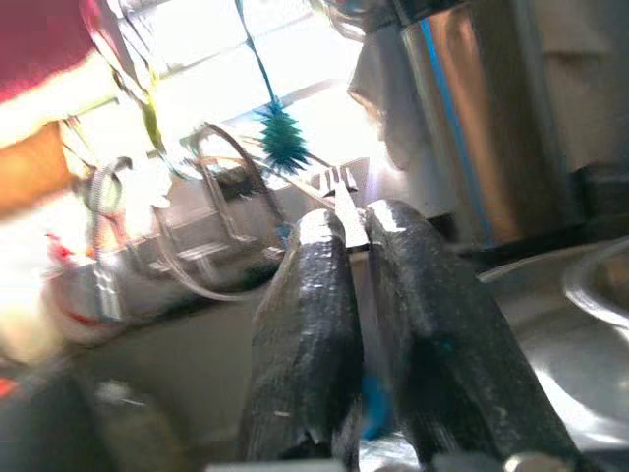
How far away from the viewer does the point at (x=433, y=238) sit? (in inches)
2.9 in
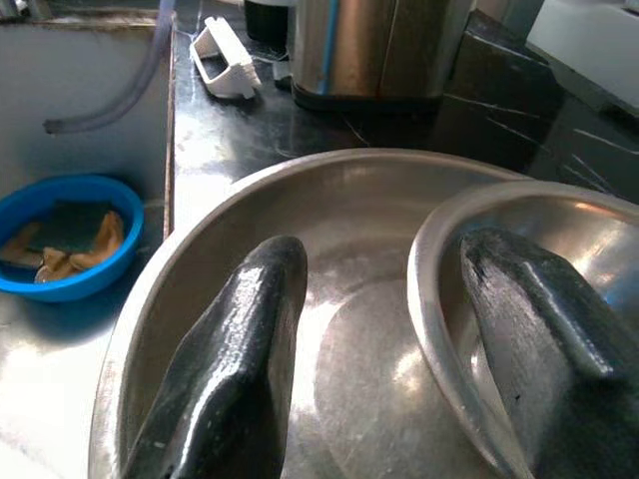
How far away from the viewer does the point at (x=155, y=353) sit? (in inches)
4.2 in
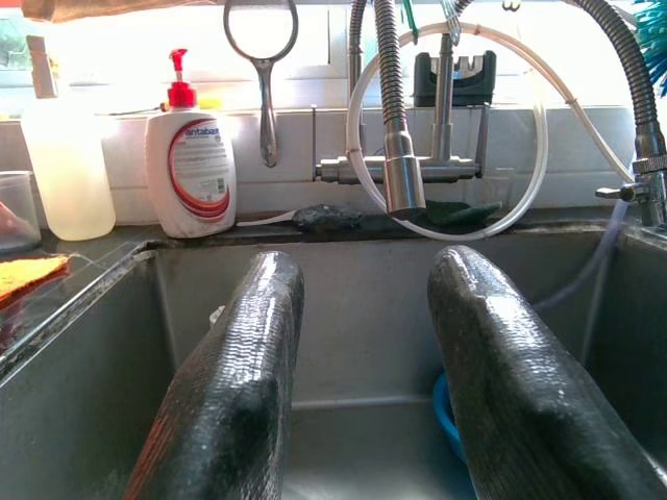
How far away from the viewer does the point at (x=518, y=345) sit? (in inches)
2.5 in
